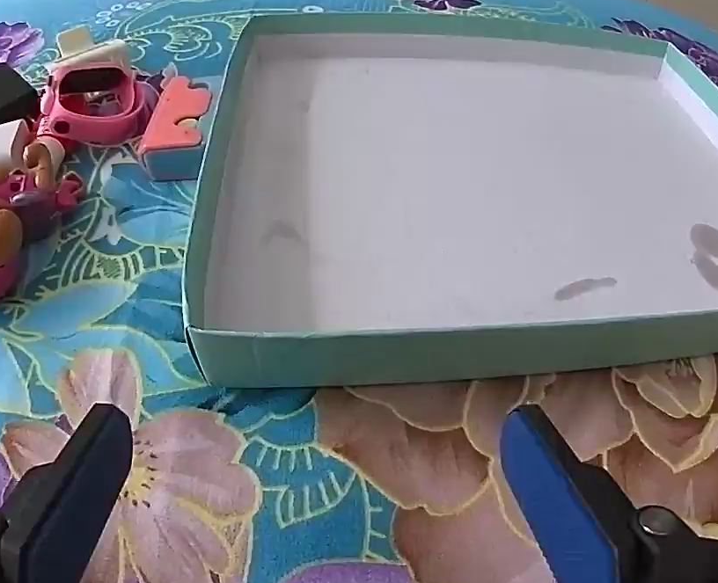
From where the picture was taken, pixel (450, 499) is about 14.7 cm away.
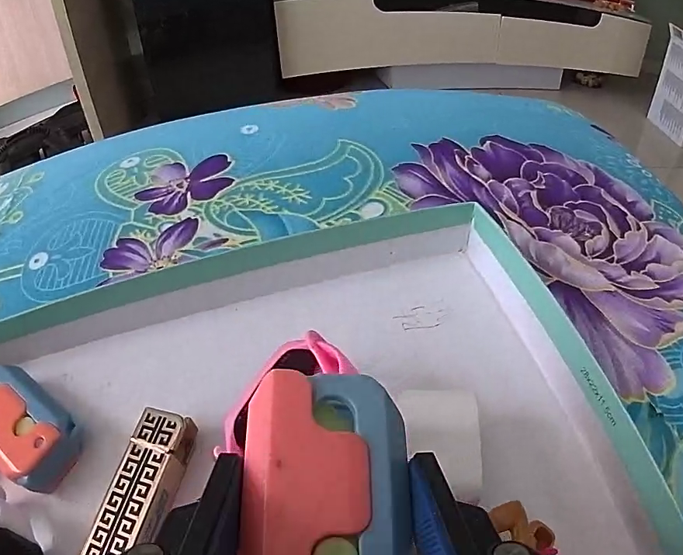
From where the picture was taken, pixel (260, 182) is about 29.6 cm away.
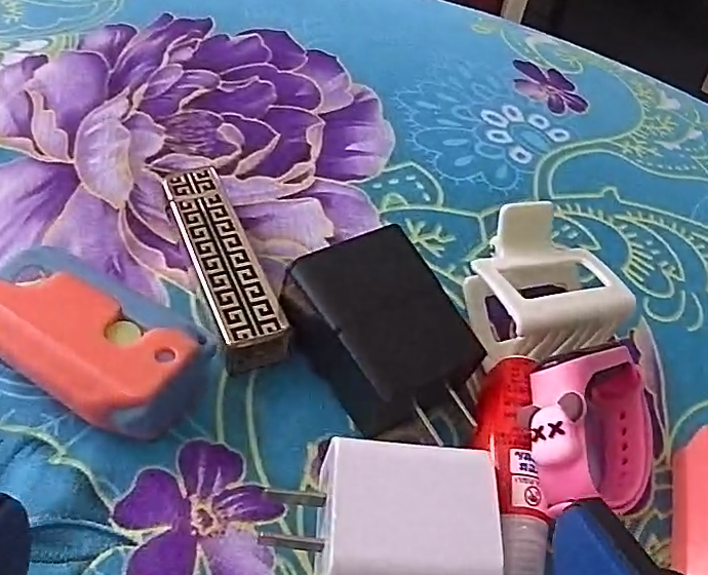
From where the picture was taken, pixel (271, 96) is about 27.9 cm away.
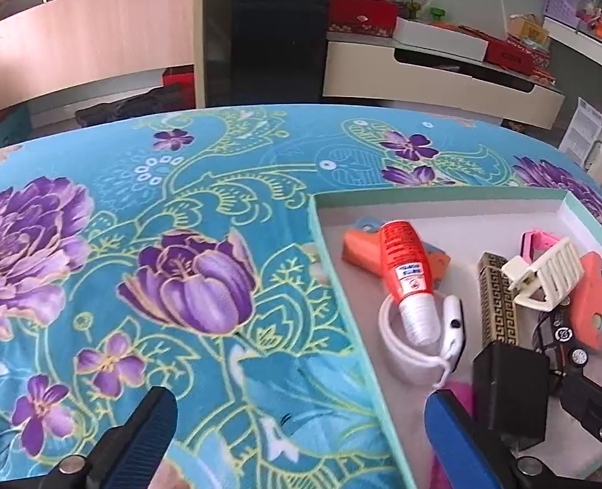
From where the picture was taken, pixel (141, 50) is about 113.9 cm away.
